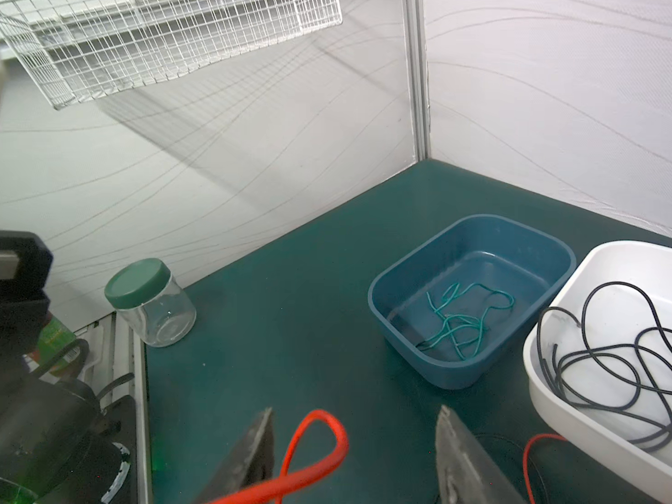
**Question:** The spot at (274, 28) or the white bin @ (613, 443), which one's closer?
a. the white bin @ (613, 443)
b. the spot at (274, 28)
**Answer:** a

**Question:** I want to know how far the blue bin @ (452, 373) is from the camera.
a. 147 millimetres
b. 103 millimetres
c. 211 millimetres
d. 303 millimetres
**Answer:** d

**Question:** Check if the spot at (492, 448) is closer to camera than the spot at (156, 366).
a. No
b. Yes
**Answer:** b

